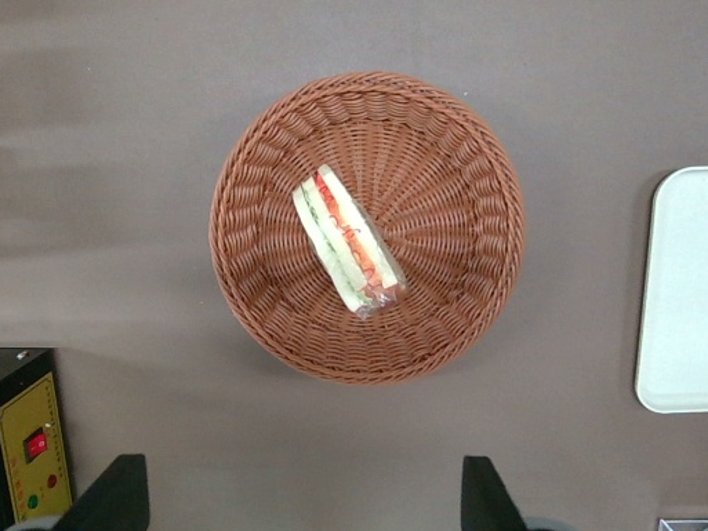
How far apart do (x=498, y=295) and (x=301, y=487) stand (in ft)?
1.062

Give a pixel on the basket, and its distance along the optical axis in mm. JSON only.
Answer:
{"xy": [456, 177], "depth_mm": 527}

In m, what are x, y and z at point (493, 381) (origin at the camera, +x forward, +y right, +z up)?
(0.585, 0.153, -0.128)

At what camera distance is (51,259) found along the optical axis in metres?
0.562

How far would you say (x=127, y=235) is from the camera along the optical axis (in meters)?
0.555

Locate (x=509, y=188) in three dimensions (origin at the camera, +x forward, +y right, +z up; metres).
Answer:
(0.486, 0.140, 0.069)

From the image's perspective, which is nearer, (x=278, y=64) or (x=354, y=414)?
(x=278, y=64)

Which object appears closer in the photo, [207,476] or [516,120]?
[516,120]

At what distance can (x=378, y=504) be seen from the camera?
2.025ft

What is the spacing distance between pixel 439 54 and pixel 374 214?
0.163m

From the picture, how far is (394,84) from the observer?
1.545ft

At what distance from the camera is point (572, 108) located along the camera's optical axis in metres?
0.527

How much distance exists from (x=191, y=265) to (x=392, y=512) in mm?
369

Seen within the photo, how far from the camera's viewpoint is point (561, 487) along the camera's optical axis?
611mm

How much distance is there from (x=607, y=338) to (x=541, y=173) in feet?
0.638

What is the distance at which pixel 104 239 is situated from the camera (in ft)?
1.827

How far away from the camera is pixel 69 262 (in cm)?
56.2

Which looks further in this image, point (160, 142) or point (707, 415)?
point (707, 415)
